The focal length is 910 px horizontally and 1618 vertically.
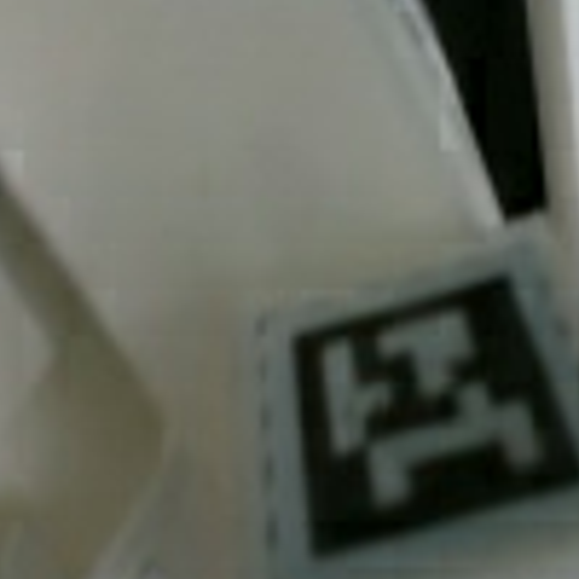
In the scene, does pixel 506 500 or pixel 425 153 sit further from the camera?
pixel 425 153

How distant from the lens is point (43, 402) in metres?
0.160

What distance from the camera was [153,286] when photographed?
0.087 meters

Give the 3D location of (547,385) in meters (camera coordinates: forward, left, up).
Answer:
(0.070, -0.020, -0.004)

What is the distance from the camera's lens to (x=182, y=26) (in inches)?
3.21

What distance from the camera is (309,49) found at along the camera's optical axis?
83 mm

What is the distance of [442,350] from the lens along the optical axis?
0.076m

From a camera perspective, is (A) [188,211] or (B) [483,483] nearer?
(B) [483,483]

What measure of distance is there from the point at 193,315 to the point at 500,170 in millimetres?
117

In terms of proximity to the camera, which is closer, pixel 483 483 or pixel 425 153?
pixel 483 483

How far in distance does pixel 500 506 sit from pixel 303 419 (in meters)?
0.017

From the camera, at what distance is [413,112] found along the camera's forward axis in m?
0.085

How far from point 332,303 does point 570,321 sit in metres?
0.021

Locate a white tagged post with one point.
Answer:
(442, 425)

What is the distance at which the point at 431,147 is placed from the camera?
8.6 centimetres

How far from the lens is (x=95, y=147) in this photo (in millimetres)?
84

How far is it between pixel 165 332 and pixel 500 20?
0.114 m

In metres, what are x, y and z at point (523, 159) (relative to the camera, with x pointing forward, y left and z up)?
(0.189, -0.049, 0.015)
